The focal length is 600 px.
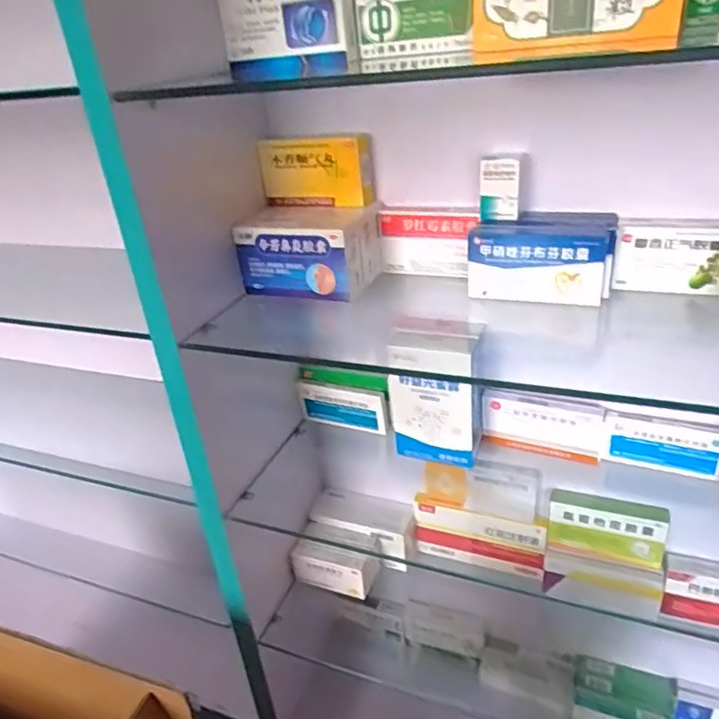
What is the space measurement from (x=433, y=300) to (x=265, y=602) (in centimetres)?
49.3

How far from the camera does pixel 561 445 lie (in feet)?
2.40

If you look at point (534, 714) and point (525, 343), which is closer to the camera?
point (525, 343)

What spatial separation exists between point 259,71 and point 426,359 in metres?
0.36

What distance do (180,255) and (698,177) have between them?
57.1 centimetres

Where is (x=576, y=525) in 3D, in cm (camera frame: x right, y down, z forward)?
(28.3, 21.6, 77.8)

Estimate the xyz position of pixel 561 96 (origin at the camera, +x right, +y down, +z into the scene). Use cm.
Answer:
(23.2, -30.2, 68.5)

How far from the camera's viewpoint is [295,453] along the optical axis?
83.6 cm

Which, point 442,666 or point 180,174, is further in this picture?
point 442,666

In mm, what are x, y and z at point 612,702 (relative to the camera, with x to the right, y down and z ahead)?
(365, 495, 863)

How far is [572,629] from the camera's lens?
2.894 feet

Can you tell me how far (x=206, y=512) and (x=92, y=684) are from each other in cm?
45.8

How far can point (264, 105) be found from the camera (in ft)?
2.15

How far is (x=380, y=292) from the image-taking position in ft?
2.39

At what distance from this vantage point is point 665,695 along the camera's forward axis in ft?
2.86

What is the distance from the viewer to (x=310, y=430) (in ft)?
2.82

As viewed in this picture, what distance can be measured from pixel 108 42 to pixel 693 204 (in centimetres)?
62.3

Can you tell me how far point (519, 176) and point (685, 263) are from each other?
181mm

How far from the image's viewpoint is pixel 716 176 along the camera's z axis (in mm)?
661

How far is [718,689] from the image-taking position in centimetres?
85.3

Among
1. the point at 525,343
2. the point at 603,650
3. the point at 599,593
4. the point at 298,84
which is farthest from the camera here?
the point at 603,650

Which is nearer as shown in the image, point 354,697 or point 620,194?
point 620,194

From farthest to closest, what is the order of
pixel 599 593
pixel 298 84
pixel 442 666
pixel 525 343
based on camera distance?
pixel 442 666
pixel 599 593
pixel 525 343
pixel 298 84
